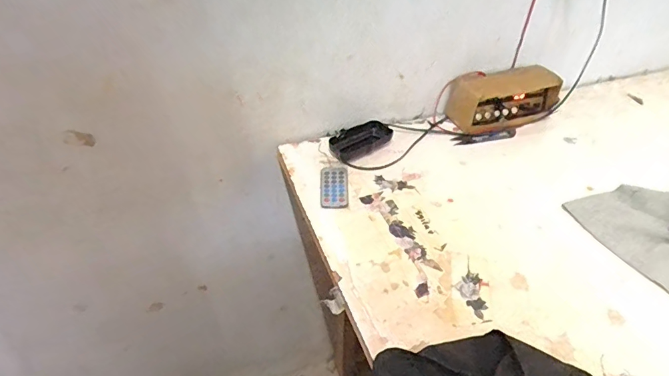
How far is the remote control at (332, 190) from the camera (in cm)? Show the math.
Edges: (334, 166), (334, 208)
True size parallel to the image plane ≈ 6.3 cm
Apparent size = 208 - 166 = 42 px
Focal length ≈ 430 px
Depth = focal length × true size / apparent size = 430 × 6.3 / 42 = 64.5 cm
